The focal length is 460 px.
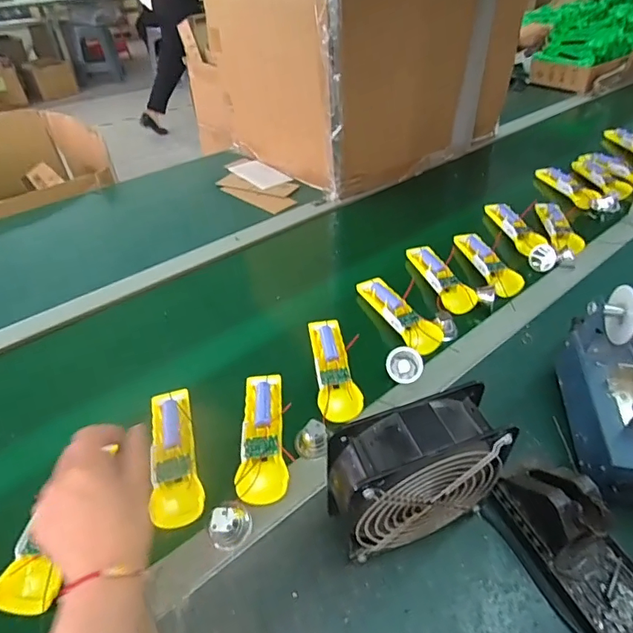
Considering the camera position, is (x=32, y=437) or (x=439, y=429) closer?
(x=439, y=429)

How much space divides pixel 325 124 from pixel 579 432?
2.026 ft

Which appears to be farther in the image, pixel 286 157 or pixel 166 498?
pixel 286 157

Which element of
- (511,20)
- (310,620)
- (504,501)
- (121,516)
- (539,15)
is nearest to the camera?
(121,516)

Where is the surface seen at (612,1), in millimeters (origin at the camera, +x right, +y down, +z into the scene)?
(833, -886, 1231)

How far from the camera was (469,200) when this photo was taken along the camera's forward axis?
3.688 feet

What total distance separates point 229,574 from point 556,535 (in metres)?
0.288

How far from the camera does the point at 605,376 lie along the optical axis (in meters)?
0.469

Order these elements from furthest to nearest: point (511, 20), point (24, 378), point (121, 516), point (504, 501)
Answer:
point (511, 20) > point (24, 378) > point (504, 501) > point (121, 516)

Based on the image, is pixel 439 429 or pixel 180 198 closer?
pixel 439 429

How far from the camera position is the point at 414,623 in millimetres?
383

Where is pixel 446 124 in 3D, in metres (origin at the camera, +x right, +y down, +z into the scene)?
(0.278, -0.409, 0.950)

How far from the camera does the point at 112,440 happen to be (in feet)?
1.219

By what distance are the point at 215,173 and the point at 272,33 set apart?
31.8cm

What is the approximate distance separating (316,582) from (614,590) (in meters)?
0.248

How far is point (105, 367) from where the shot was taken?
81.3 cm

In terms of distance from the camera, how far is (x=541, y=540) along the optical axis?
0.407 meters

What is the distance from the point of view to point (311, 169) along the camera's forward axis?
899mm

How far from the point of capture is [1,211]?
892 millimetres

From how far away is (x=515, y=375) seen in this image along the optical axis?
0.569m

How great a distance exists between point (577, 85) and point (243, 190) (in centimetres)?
90.3

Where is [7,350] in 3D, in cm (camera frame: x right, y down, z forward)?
(-45.8, 4.9, 69.6)

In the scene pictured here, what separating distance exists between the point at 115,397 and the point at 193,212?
14.31 inches
